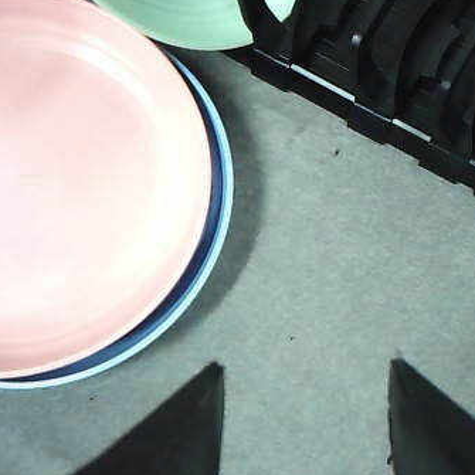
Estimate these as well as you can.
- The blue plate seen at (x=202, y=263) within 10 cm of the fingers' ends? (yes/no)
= No.
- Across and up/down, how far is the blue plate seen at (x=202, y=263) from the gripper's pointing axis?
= Left by 5.3 cm, then down by 6.3 cm.
